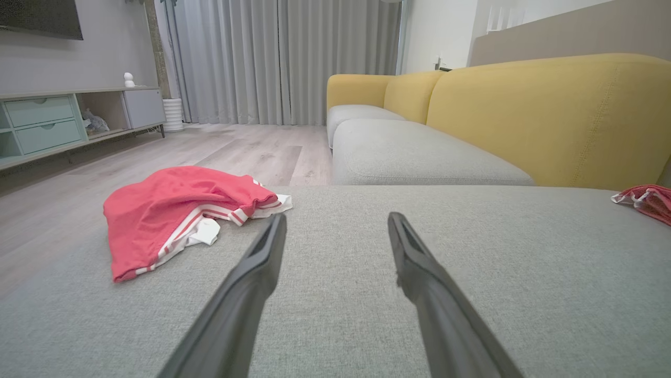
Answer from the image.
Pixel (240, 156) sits 82 inches from the camera.
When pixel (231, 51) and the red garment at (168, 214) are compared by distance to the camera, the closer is the red garment at (168, 214).
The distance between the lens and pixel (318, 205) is 15 inches.
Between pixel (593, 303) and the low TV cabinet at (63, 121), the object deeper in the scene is the low TV cabinet at (63, 121).
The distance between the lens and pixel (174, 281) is 10 inches.
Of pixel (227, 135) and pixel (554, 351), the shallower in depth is pixel (554, 351).
